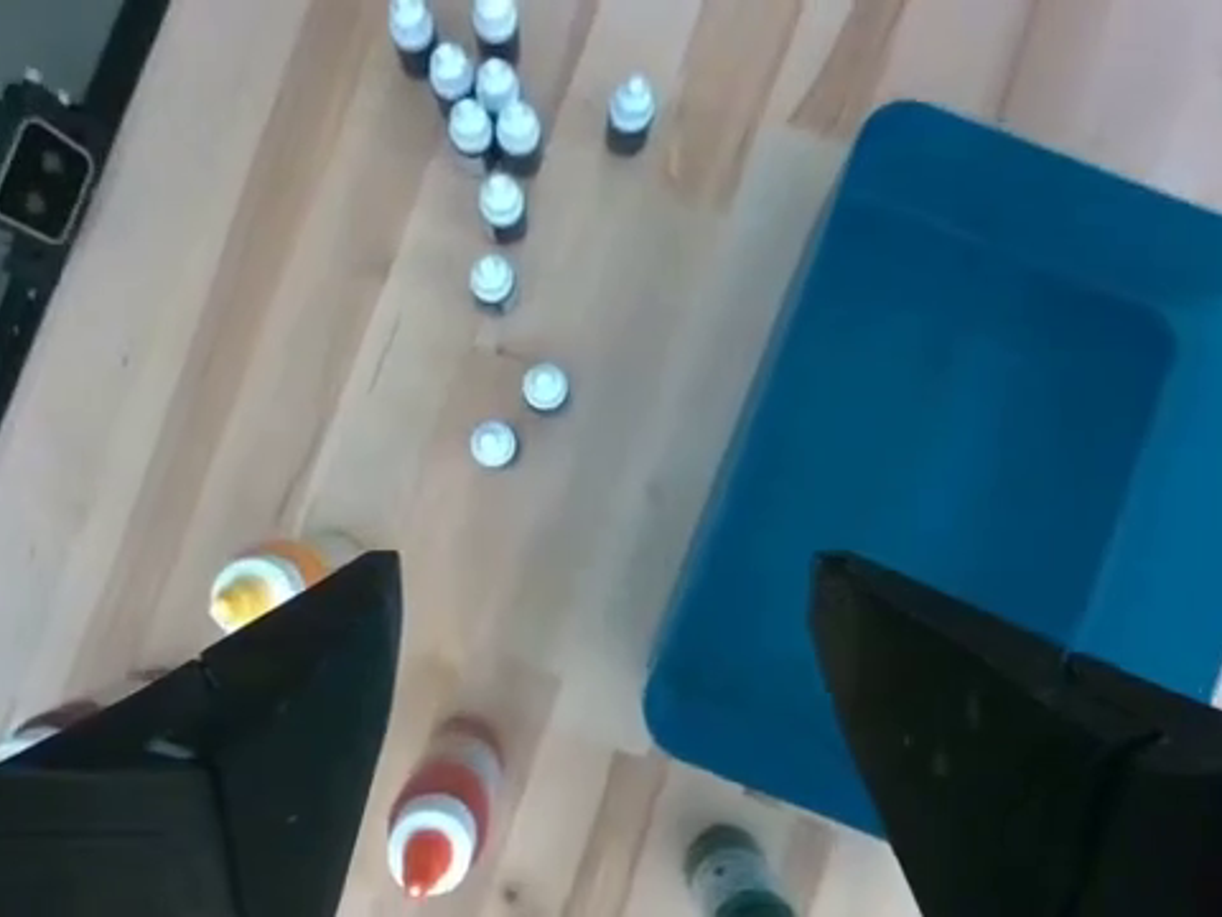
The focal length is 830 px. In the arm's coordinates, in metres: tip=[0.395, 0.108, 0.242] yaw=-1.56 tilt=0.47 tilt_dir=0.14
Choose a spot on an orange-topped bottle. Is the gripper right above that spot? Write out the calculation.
Orange-topped bottle: pixel (255, 587)
Going straight down, the gripper lands at: (609, 560)
Gap right in the image ~ -0.113 m
Gap up in the image ~ -0.007 m
Image right, in the arm's axes = (cos(yaw), sin(yaw)) = (cos(-1.56), sin(-1.56)) = (0.011, -1.000)
Image up, in the arm's axes = (-sin(yaw), cos(yaw)) = (1.000, 0.011)
Move = gap right * image right + gap up * image up = -0.113 * (0.011, -1.000) + (-0.007) * (1.000, 0.011) = (-0.008, 0.113) m
New position = tip + move = (0.395, 0.108) + (-0.008, 0.113) = (0.387, 0.221) m
Length of the move = sqrt((-0.008)**2 + 0.113**2) = 0.113 m
Lined up (within 0.02 m)? 0.113 >= 0.02, so no
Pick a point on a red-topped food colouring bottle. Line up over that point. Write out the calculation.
Red-topped food colouring bottle: pixel (434, 834)
Going straight down, the gripper lands at: (609, 560)
Gap right in the image ~ -0.056 m
Gap up in the image ~ -0.082 m
Image right, in the arm's axes = (cos(yaw), sin(yaw)) = (cos(-1.56), sin(-1.56)) = (0.011, -1.000)
Image up, in the arm's axes = (-sin(yaw), cos(yaw)) = (1.000, 0.011)
Move = gap right * image right + gap up * image up = -0.056 * (0.011, -1.000) + (-0.082) * (1.000, 0.011) = (-0.083, 0.055) m
New position = tip + move = (0.395, 0.108) + (-0.083, 0.055) = (0.312, 0.163) m
Length of the move = sqrt((-0.083)**2 + 0.055**2) = 0.100 m
Lined up to begin with (within 0.02 m)? 0.100 >= 0.02, so no
